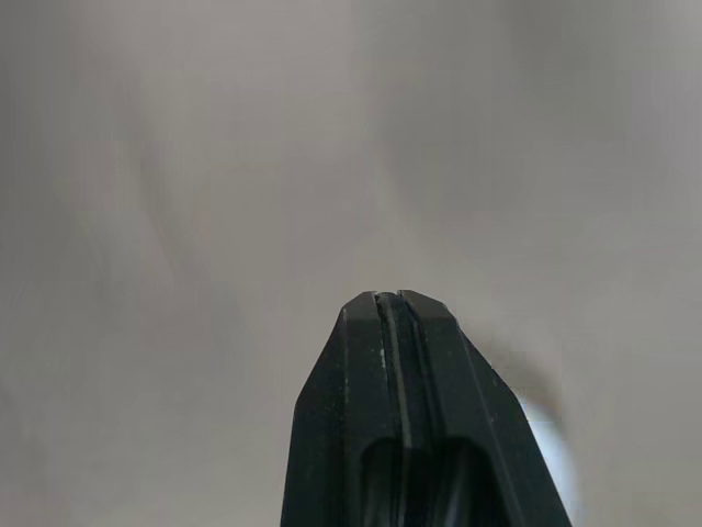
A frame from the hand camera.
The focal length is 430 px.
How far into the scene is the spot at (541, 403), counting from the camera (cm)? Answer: ~14.2cm.
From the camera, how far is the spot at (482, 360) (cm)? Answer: ~7.2cm.
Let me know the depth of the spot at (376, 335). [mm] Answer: ~71mm.
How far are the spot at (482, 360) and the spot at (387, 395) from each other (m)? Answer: ~0.020m.
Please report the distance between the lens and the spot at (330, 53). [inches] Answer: ~5.8in.
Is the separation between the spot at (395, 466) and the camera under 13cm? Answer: Yes.
